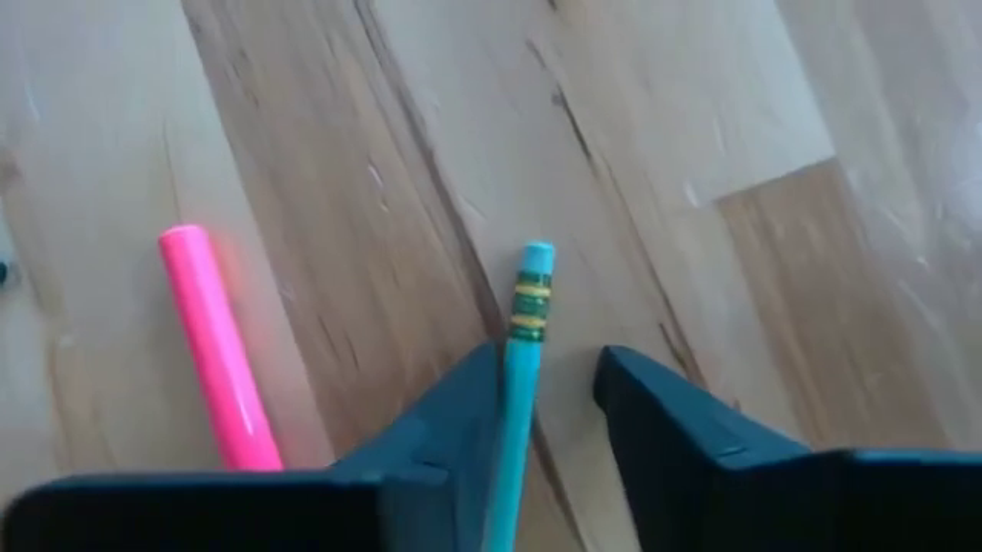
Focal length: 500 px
1. If a robot mixed up left and right and fetched what it thought was the left one of the teal pencil at <531, 299> and the pink marker at <215, 353> in this image, which would it bring, the teal pencil at <531, 299> or the pink marker at <215, 353>?
The teal pencil.
2. If the photo were rotated 180 degrees, which side would the pink marker at <215, 353> end up on, left or right?
Right.
